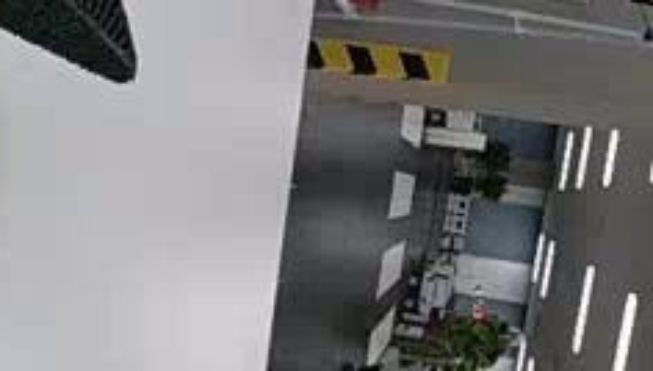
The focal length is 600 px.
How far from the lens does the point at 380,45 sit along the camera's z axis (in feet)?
6.90

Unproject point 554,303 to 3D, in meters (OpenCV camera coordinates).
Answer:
(4.114, 2.112, 10.348)

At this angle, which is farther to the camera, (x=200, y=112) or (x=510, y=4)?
(x=510, y=4)

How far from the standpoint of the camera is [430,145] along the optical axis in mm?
9542

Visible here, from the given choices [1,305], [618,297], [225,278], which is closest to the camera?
[1,305]

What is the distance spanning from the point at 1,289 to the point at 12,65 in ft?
0.29

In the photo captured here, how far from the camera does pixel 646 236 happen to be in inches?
228.09

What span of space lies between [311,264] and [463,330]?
5800 millimetres

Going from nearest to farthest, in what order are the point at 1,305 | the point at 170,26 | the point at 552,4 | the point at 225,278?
the point at 1,305
the point at 170,26
the point at 225,278
the point at 552,4

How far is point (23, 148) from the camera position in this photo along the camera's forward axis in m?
0.26

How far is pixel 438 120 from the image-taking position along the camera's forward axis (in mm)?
9019

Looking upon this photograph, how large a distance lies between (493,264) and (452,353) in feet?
17.23

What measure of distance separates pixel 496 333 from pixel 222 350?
9.25 m

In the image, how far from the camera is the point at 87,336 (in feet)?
1.02

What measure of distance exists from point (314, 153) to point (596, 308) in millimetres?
5397

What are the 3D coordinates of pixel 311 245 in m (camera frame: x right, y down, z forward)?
(-0.091, 0.391, 3.909)

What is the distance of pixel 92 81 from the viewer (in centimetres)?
29.2

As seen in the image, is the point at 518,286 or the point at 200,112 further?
the point at 518,286

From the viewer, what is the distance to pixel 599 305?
23.767 feet

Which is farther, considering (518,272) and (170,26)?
(518,272)

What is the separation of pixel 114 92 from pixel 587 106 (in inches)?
84.27

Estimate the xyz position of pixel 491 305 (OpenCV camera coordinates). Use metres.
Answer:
(3.762, 2.743, 13.241)

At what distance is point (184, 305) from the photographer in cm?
40.6
